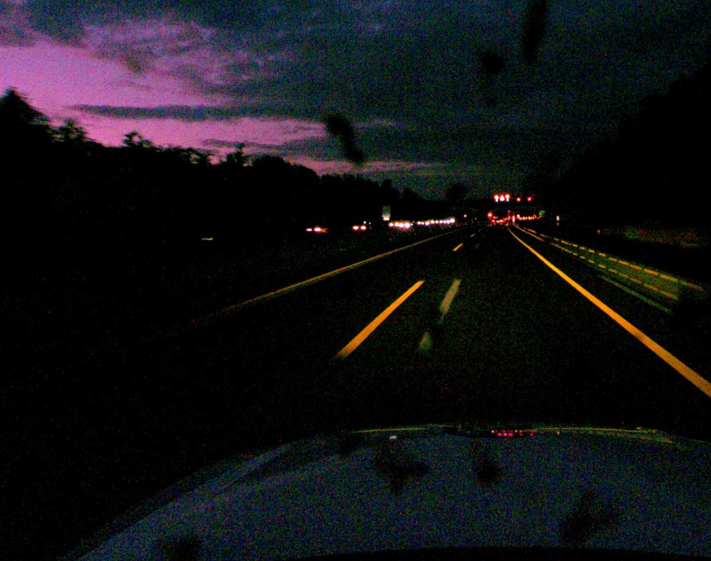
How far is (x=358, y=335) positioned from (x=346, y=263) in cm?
1128

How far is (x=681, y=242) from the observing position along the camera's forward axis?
16.0 meters

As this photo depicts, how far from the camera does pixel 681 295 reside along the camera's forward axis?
7677mm

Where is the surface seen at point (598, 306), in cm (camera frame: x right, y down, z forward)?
(396, 47, 854)

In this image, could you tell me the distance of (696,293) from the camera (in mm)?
7119

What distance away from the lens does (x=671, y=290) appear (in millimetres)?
8295

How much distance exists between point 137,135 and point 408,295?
244ft

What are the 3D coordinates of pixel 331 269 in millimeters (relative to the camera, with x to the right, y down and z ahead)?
(-633, -325, 16892)

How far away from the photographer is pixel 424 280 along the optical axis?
13229 mm

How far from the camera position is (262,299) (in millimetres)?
11046

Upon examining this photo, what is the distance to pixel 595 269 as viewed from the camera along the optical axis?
45.8ft

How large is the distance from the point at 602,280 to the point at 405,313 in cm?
543

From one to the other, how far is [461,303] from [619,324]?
3.03 m

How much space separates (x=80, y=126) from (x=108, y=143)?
800 inches

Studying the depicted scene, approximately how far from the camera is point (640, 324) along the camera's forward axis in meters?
6.89

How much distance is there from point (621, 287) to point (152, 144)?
84.8 meters

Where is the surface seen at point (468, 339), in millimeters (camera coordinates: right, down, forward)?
(1396, 732, 6750)

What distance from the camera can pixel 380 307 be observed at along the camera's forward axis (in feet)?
31.5
